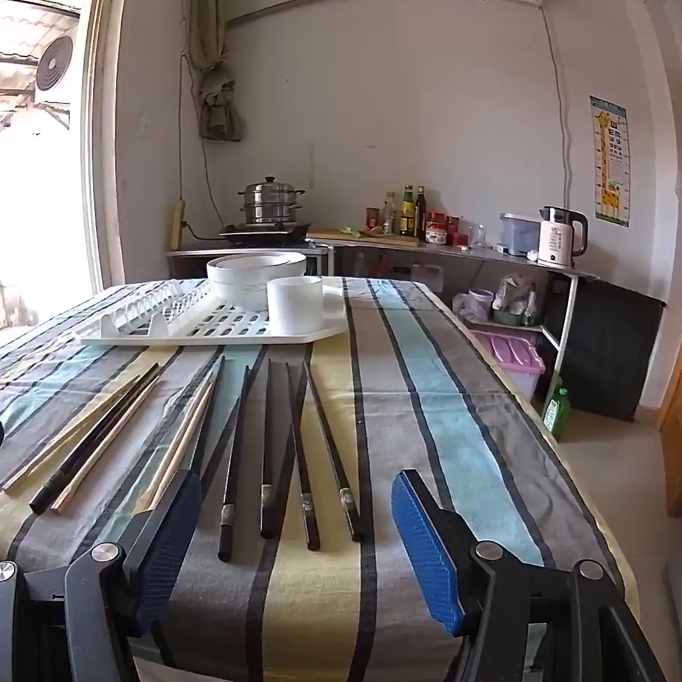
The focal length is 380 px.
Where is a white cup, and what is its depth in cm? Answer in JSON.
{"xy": [294, 297], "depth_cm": 42.2}
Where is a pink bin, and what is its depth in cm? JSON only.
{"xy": [516, 355], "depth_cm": 134.9}
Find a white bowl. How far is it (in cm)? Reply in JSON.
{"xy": [240, 278], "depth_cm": 50.5}
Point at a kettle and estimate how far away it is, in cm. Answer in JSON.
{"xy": [557, 223], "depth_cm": 104.7}
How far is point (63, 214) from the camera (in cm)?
127.4
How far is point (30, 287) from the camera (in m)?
2.626
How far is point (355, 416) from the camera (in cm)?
30.3
